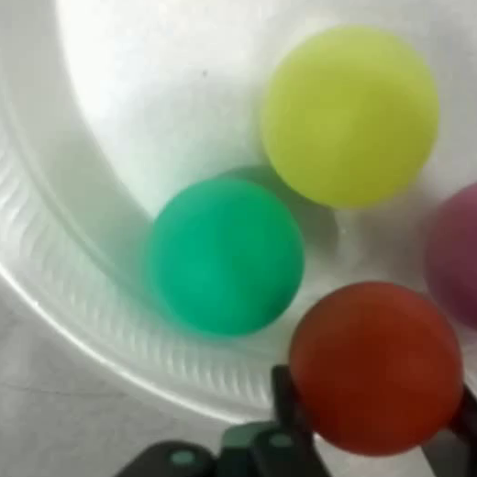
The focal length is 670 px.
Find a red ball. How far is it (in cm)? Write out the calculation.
Position in the image: (376, 371)
Opposite edges: (348, 285), (407, 449)
Size in the image = sqrt((407 - 348)^2 + (449 - 285)^2) = 174 px
Physical size: about 3.9 cm
Depth = focal length * physical size / size in the image = 670 * 3.9 / 174 = 15.0 cm
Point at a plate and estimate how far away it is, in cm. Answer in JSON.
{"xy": [74, 95], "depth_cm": 17.1}
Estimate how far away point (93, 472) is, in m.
0.23
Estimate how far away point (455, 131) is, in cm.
17.6
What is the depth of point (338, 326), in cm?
14.8
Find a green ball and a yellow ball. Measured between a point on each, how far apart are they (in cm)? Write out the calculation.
Green ball: at (226, 254), depth: about 16.1 cm
Yellow ball: at (352, 105), depth: about 14.6 cm
Offset across the image: about 4.2 cm
Depth offset = 16.1 - 14.6 = 1.5 cm
Total distance = sqrt(offset across the image^2 + depth offset^2) = sqrt(4.2^2 + 1.5^2) = 4.5 cm
